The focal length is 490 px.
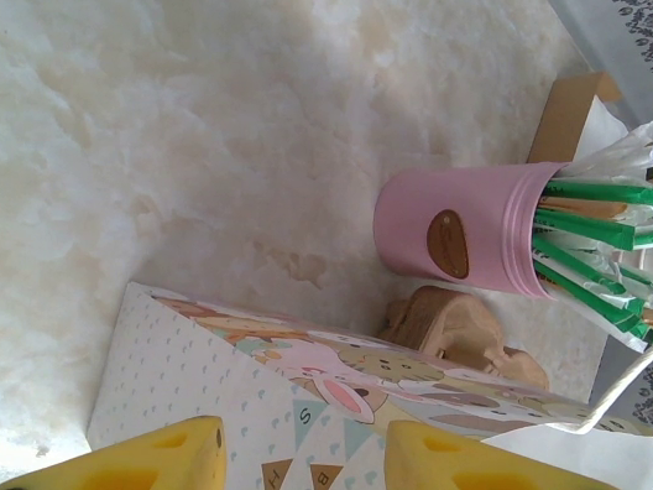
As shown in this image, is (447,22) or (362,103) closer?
(362,103)

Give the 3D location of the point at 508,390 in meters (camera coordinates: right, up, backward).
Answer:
(0.075, -0.060, -0.202)

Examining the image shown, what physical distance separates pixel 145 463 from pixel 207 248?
0.977 ft

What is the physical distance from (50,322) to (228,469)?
19.3 cm

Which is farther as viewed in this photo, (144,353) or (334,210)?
(334,210)

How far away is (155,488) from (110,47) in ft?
1.036

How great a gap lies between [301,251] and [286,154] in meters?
0.081

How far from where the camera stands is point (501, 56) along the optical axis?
55.7cm

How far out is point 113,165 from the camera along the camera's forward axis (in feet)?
1.032

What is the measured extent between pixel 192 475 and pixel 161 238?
289 mm

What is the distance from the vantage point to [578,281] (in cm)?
30.8

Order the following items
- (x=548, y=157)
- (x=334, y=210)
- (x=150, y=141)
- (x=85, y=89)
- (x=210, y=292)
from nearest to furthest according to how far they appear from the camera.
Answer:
(x=85, y=89)
(x=150, y=141)
(x=210, y=292)
(x=334, y=210)
(x=548, y=157)

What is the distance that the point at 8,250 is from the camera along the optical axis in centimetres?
28.1

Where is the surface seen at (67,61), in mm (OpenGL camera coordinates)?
(-160, 113, -295)

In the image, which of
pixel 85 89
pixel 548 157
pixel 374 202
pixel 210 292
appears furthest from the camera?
pixel 548 157

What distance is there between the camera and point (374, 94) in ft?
1.469

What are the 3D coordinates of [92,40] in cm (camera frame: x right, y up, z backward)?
(-14.8, 12.9, -30.2)

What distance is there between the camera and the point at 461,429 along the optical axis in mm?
125

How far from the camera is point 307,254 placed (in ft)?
1.362

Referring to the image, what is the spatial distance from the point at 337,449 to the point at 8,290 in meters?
0.247

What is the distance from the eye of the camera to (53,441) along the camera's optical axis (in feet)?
0.989

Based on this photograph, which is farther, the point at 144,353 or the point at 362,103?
the point at 362,103

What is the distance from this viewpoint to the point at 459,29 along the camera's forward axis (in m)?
0.511
